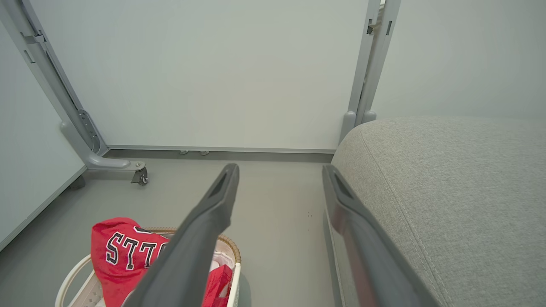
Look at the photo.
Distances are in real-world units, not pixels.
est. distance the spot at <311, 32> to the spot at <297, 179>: 48 centimetres
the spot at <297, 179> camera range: 77 centimetres
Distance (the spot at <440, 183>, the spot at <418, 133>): 13 centimetres
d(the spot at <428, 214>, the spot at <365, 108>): 52 centimetres
